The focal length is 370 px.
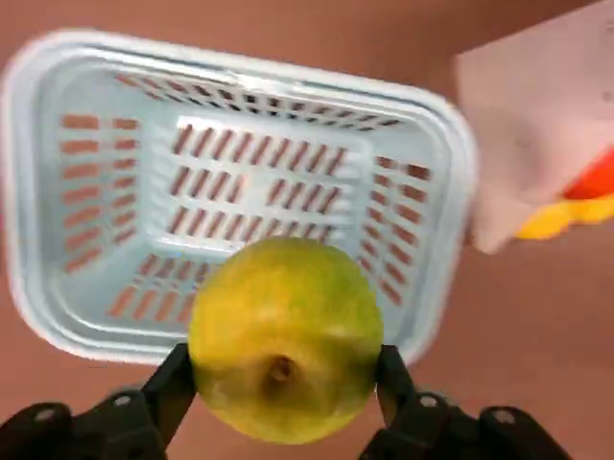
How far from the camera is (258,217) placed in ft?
1.481

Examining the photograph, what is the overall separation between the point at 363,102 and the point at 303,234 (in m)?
0.236

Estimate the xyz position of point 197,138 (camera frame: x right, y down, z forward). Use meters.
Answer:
(-0.125, -0.109, 0.418)

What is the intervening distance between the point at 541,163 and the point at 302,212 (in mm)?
253

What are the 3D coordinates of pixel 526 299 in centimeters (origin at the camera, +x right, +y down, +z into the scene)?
(31.8, 9.4, 54.0)

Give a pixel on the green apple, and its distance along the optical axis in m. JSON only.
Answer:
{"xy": [285, 352], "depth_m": 0.123}

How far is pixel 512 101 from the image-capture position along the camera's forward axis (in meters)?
0.318

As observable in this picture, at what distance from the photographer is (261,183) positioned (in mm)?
441

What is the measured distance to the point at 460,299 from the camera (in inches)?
20.63

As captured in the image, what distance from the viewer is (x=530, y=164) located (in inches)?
12.47

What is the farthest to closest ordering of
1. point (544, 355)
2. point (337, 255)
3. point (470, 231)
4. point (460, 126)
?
1. point (544, 355)
2. point (470, 231)
3. point (460, 126)
4. point (337, 255)

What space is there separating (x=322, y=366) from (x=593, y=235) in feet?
1.861

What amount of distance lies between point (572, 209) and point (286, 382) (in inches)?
15.47

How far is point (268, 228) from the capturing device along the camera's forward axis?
0.457 metres

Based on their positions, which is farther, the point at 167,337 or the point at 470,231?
the point at 470,231

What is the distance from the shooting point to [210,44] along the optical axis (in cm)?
39.2

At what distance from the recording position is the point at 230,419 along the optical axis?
133 millimetres

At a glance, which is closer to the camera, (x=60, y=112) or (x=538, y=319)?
(x=60, y=112)
